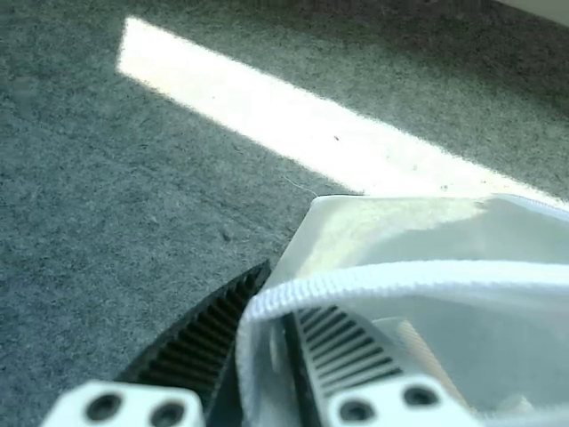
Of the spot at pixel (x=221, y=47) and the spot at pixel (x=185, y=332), the spot at pixel (x=221, y=47) is lower.
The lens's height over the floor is 27.2cm.
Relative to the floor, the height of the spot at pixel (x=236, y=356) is 16.5cm.
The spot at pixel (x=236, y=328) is 16.1cm above the floor.
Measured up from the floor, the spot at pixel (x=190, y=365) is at 17.4cm.
